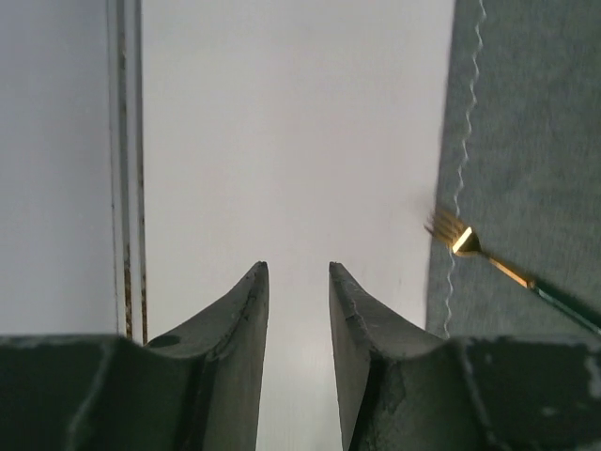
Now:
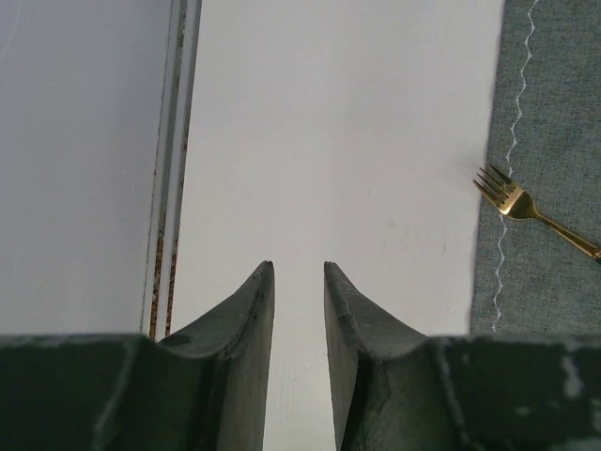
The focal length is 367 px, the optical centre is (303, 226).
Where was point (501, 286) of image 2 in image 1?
[451, 313]
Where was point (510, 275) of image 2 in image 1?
[458, 304]
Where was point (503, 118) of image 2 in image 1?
[451, 162]
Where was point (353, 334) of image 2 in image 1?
on the gripper
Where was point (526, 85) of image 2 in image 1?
[471, 129]
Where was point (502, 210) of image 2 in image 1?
[452, 248]
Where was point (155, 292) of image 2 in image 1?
[127, 324]
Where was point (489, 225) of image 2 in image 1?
[440, 261]
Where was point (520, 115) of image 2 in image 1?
[466, 158]
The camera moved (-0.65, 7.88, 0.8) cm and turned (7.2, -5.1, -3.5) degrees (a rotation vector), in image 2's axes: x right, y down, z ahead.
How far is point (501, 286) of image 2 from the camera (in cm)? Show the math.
Same point in image 1: (451, 313)
Lens distortion: small
With the camera's turn undone = (451, 313) rotated by (-7.2, 5.1, 3.5) degrees = (490, 379)
Disparity in y = 379 − 286 = 93 px
Pixels from centre = 379 − 226 = 153 px
Depth = (focal length × move down − pixels from centre × move ahead) / disparity = (367 × 7.88 − 153 × 0.8) / 93 = (2891.96 − 122.4) / 93 = 2769.56 / 93 = 29.8 cm
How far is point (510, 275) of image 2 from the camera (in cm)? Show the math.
Same point in image 1: (458, 304)
Lens distortion: small
With the camera's turn undone = (458, 304) rotated by (-7.2, 5.1, 3.5) degrees = (498, 370)
Disparity in y = 370 − 275 = 95 px
Pixels from centre = 370 − 226 = 144 px
Depth = (focal length × move down − pixels from centre × move ahead) / disparity = (367 × 7.88 − 144 × 0.8) / 95 = (2891.96 − 115.2) / 95 = 2776.76 / 95 = 29.2 cm
